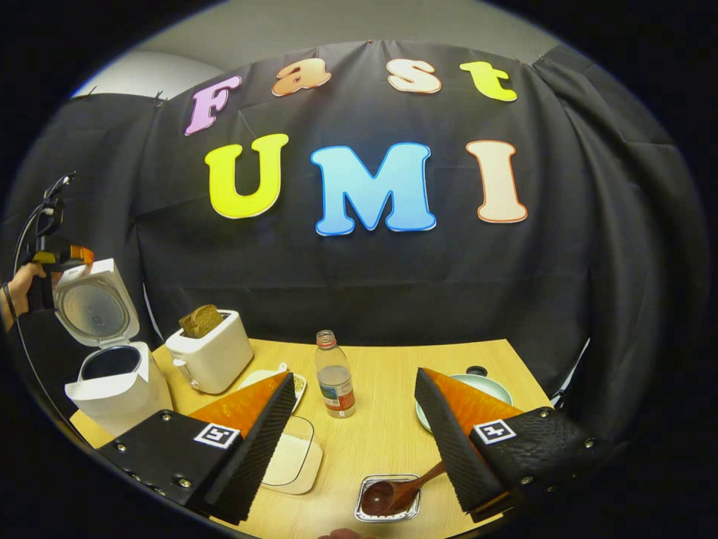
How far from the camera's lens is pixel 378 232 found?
66.4cm

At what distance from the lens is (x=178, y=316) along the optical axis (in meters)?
0.77

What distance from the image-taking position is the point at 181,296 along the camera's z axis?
766 mm

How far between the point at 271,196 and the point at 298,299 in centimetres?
37.3

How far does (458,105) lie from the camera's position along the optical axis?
0.55 metres

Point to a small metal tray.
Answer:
(407,512)

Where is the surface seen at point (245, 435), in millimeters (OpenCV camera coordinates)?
(-45, 76, 66)

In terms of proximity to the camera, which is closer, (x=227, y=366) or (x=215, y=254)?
(x=227, y=366)

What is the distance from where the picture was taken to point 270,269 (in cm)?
72.2

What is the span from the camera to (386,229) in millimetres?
660

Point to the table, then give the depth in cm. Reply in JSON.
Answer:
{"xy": [380, 375], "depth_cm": 51.0}

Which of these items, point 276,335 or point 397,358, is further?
point 276,335

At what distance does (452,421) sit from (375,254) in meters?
0.61

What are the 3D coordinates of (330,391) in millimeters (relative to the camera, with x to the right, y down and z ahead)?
(-46, 232, 353)

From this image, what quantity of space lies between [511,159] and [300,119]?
0.68 meters

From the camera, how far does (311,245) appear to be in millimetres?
693

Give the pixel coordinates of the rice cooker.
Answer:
(115, 386)

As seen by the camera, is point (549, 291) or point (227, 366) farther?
point (549, 291)

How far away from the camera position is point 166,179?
65.0 centimetres

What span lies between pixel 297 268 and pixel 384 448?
589mm
